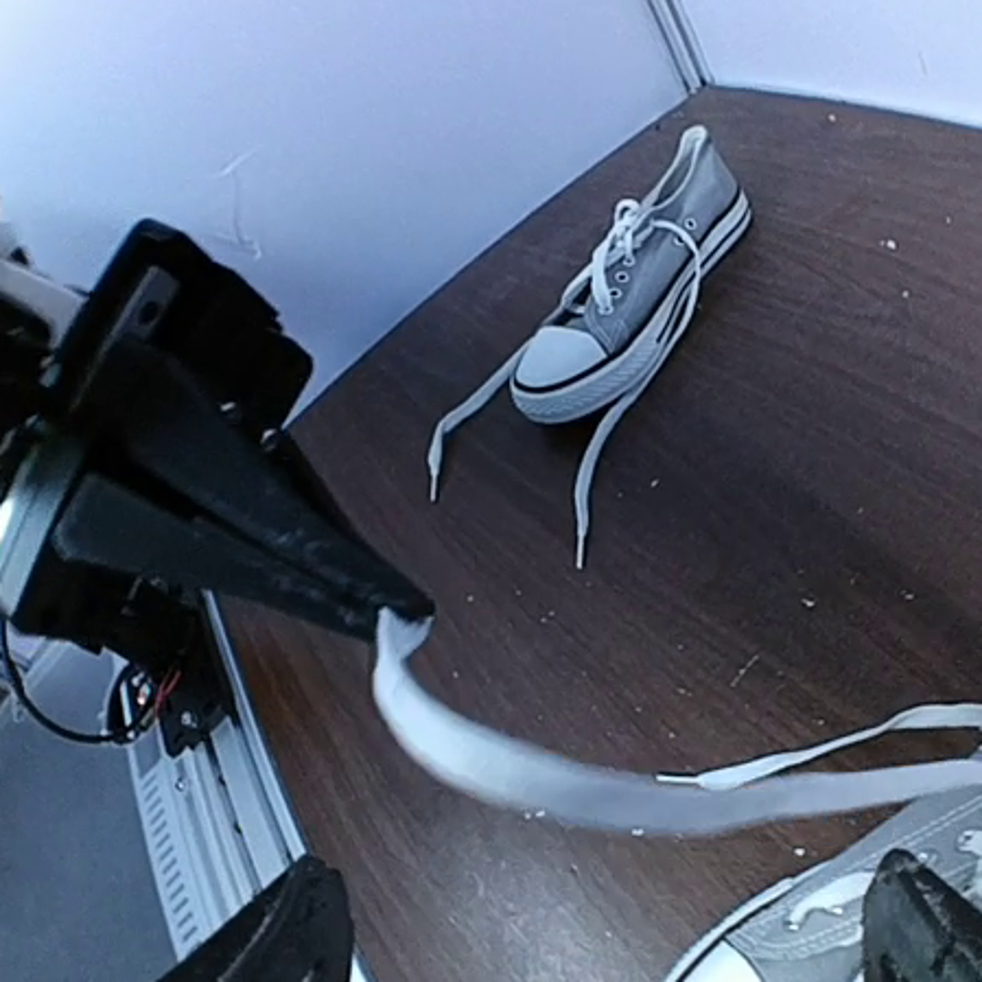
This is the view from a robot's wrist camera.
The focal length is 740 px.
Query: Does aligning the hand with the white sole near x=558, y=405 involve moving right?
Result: No
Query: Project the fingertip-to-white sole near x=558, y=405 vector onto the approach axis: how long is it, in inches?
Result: ~14.9 inches
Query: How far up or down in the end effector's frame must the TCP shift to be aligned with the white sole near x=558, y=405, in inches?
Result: Down 1.6 inches
